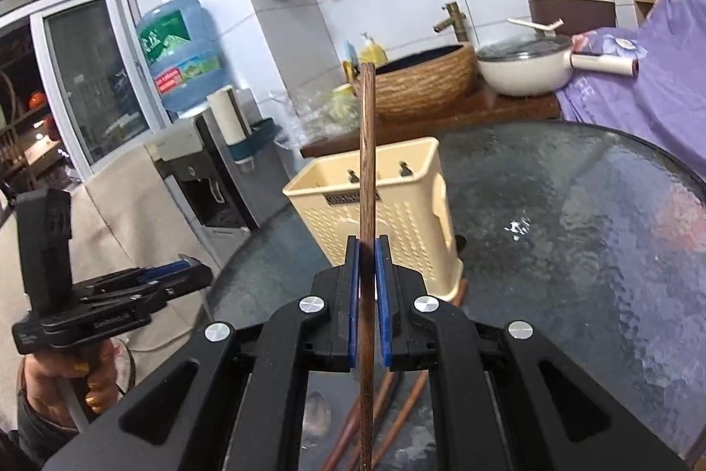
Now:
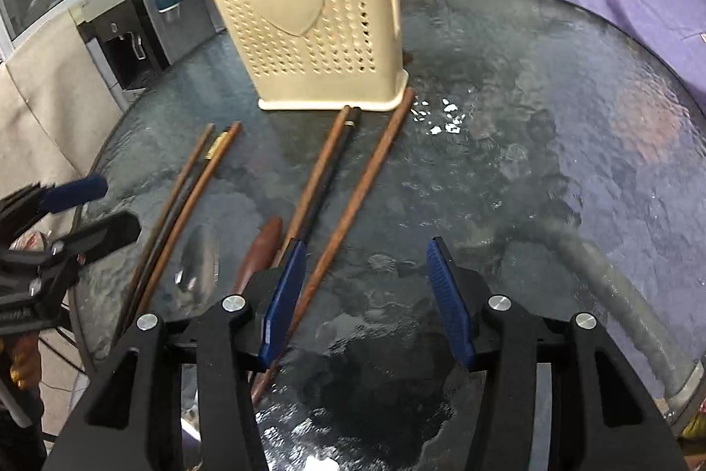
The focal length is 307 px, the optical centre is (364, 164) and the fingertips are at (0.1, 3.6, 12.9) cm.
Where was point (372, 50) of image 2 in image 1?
[430, 266]
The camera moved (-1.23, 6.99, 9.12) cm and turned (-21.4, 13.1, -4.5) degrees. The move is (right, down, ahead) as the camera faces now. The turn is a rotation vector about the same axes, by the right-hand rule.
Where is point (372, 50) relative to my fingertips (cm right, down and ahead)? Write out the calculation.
Same point in image 1: (430, 266)
Lens distortion: too large to triangulate
Estimated depth ≈ 20.4 cm
Right of the camera ≈ 0.5 cm
Down from the camera ≈ -7.9 cm
From the fingertips = (right, down, depth) - fingertips = (0.5, -7.9, 20.4) - (0.1, 3.6, 12.9) = (0.4, -11.5, 7.5) cm
Between the fingers? no
